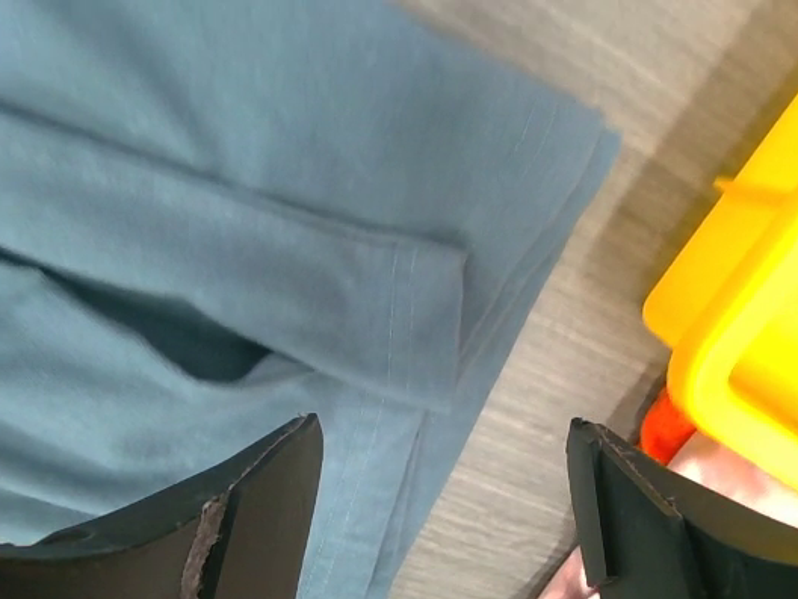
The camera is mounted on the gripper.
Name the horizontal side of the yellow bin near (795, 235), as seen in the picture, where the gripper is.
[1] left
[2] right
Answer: [1] left
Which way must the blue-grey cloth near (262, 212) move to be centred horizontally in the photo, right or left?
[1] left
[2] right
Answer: [2] right
